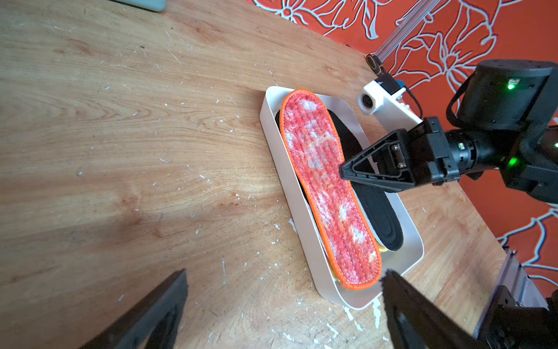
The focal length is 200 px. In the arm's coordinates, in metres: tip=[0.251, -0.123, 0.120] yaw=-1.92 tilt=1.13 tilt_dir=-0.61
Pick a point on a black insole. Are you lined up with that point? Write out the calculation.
Black insole: at (378, 210)
Going straight down, the gripper lands at: (224, 293)
Gap right in the picture ~ 0.208 m
Gap up in the picture ~ 0.106 m
Picture right, in the arm's axes = (cos(yaw), sin(yaw)) = (cos(-1.92), sin(-1.92)) = (-0.342, -0.940)
Picture up, in the arm's axes = (-sin(yaw), cos(yaw)) = (0.940, -0.342)
Move = gap right * picture right + gap up * picture up = 0.208 * (-0.342, -0.940) + 0.106 * (0.940, -0.342) = (0.029, -0.232) m
Target = tip + move = (0.251, -0.123) + (0.029, -0.232) = (0.280, -0.355) m
Distance to move = sqrt(0.029**2 + (-0.232)**2) = 0.234 m
Lined up (within 0.02 m)? 0.234 >= 0.02, so no
